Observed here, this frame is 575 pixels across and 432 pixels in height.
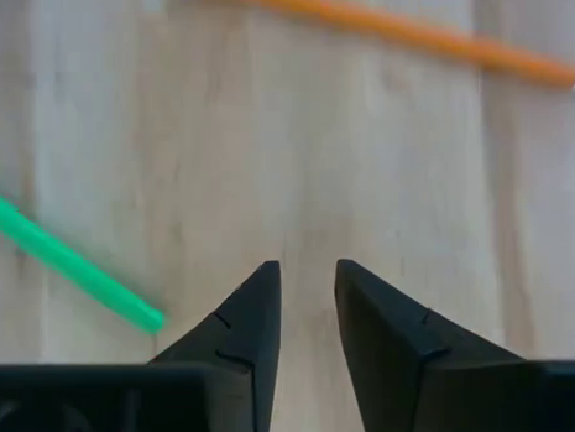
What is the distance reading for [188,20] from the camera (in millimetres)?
166

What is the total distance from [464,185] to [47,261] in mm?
165

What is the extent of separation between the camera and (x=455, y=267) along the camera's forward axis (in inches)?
6.15

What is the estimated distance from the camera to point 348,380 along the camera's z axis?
155 millimetres

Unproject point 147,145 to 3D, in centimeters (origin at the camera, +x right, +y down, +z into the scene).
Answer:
(-5.7, -2.9, 16.3)

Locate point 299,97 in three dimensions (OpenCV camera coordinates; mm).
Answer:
(5, -48, 162)

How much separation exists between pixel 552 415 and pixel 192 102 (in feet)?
0.51

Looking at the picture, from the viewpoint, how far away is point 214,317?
0.07m

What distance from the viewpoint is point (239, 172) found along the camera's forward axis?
0.16 metres

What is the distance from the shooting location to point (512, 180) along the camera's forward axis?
0.16 metres

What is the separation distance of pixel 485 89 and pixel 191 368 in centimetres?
16.5

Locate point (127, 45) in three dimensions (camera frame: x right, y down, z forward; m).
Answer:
(-0.067, -0.071, 0.166)

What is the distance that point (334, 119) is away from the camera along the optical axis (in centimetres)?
16.1

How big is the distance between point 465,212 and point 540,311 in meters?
0.05

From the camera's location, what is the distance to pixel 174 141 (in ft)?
0.53

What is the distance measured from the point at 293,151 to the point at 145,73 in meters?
0.07

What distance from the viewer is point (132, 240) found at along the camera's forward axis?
0.527 feet

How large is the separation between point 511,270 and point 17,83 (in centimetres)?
21.5
